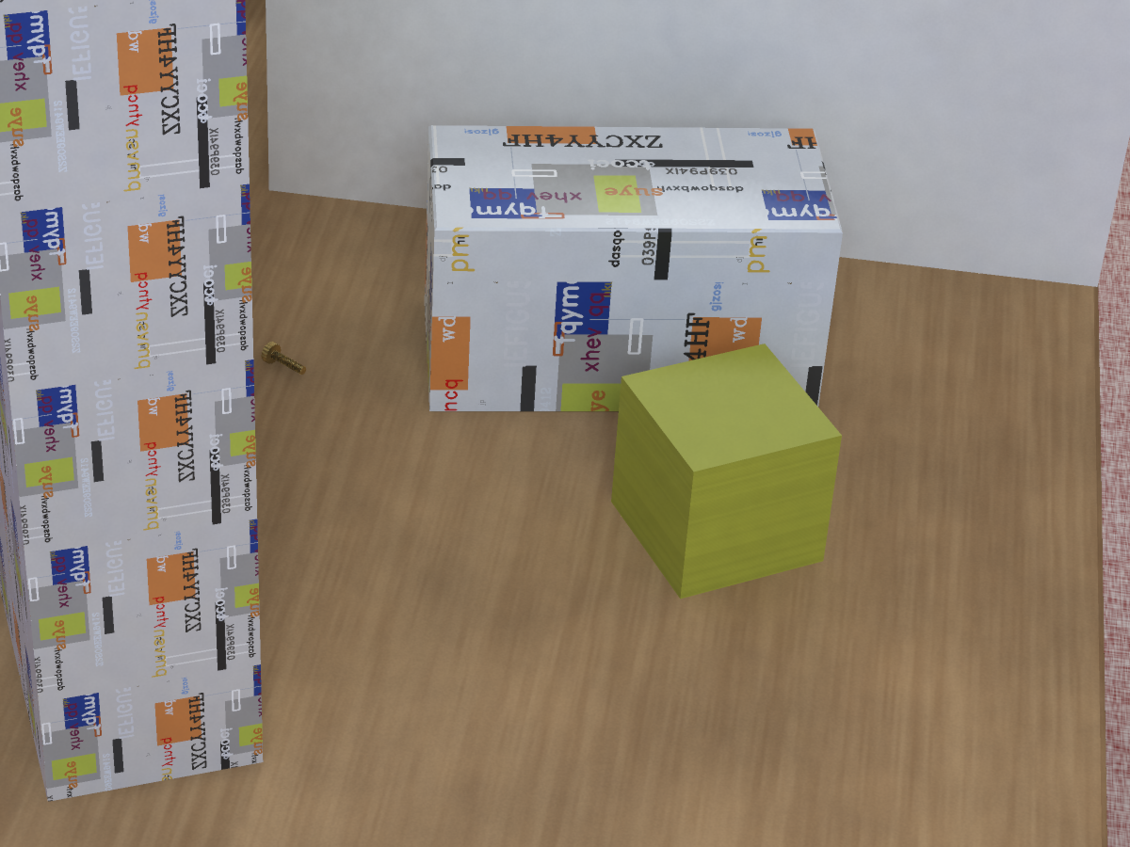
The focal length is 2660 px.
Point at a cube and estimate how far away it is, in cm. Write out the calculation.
Location: (724, 469)
Endpoints: (701, 359), (751, 579)
Apparent size = √((751 − 701)² + (579 − 359)²) = 226 px
Real size ≈ 6.9 cm
Depth = focal length × real size ÷ apparent size = 2660 × 6.9 ÷ 226 = 81.2 cm
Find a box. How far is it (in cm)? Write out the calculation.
Location: (620, 258)
Endpoints: (425, 268), (837, 268)
Apparent size = 837 − 425 = 412 px
Real size ≈ 13.1 cm
Depth = focal length × real size ÷ apparent size = 2660 × 13.1 ÷ 412 = 84.6 cm
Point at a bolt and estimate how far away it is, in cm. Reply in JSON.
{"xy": [275, 355], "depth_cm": 88.1}
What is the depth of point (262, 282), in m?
0.921
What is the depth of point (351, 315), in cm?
90.8
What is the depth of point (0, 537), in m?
0.750
